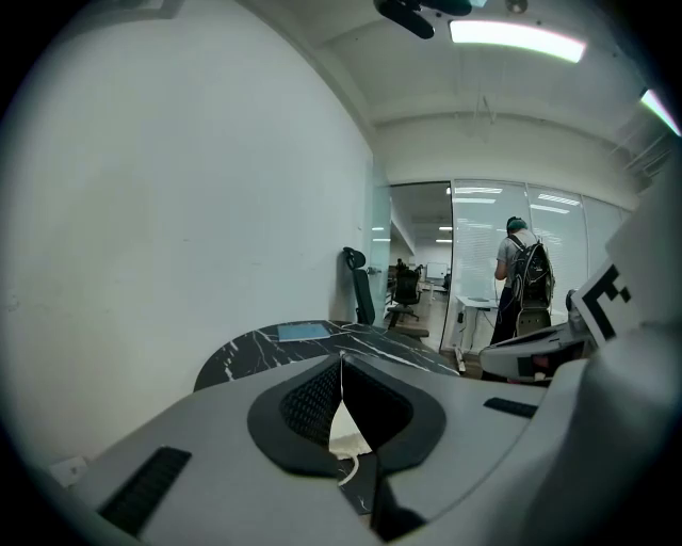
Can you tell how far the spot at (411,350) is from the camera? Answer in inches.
22 in

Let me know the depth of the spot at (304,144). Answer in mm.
793 mm

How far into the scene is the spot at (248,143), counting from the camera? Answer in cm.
52 cm

